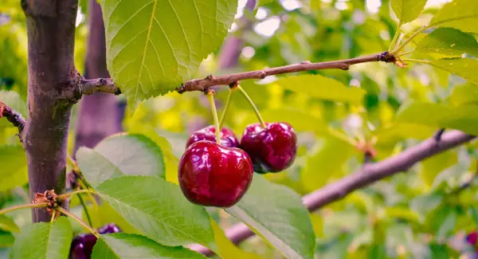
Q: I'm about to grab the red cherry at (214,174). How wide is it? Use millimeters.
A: 24mm
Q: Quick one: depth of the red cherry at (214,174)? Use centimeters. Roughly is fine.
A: 22cm
